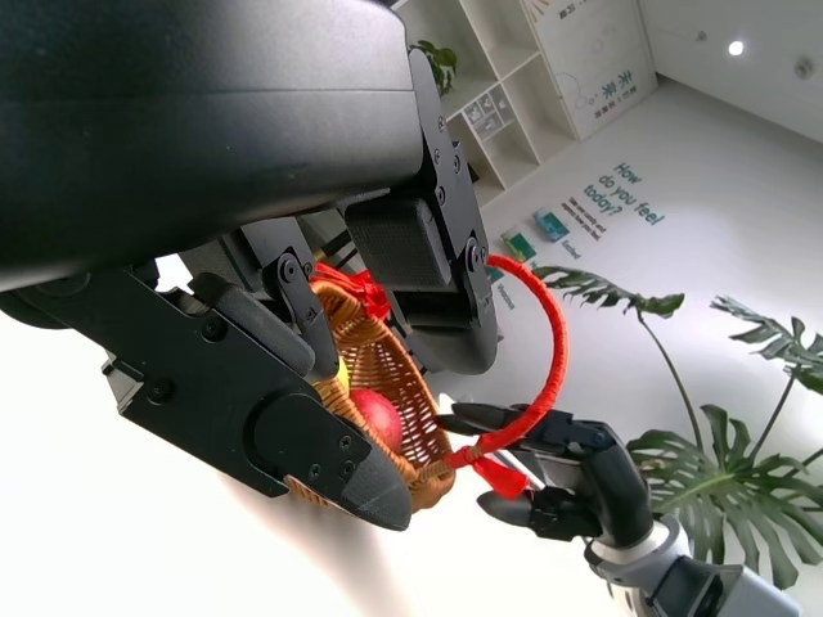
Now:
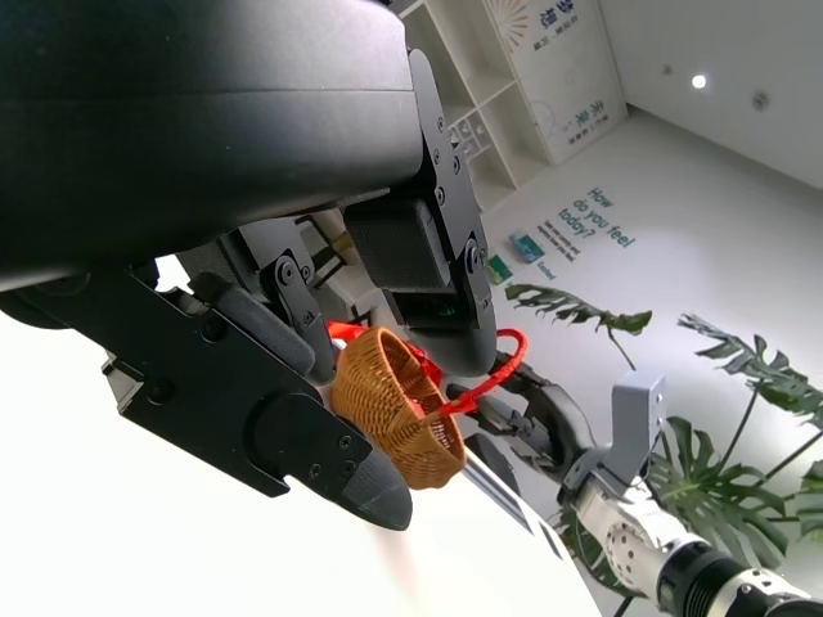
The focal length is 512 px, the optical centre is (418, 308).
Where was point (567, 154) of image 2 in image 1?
[593, 128]
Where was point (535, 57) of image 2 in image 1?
[561, 26]
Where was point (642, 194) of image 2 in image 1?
[672, 169]
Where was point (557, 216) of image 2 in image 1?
[582, 193]
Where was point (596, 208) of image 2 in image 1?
[622, 184]
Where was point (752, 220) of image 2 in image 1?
[790, 195]
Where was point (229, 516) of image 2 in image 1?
[268, 565]
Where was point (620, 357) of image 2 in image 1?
[650, 341]
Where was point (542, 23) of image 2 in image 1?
out of view
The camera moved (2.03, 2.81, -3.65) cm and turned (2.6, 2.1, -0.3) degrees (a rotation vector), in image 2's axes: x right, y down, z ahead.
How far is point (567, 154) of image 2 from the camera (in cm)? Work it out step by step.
Match in image 1: (593, 128)
Lens distortion: small
With the camera's turn undone = (593, 128) rotated by (-2.6, -2.1, 0.3) degrees = (571, 156)
Shift in x = 571 - 567 = 4 px, too small to triangulate
Estimated depth ≈ 415.6 cm
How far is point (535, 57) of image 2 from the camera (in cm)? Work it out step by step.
Match in image 1: (561, 26)
Lens distortion: small
With the camera's turn undone = (561, 26) rotated by (-2.6, -2.1, 0.3) degrees = (539, 59)
Shift in x = 539 - 535 = 4 px, too small to triangulate
Estimated depth ≈ 367.8 cm
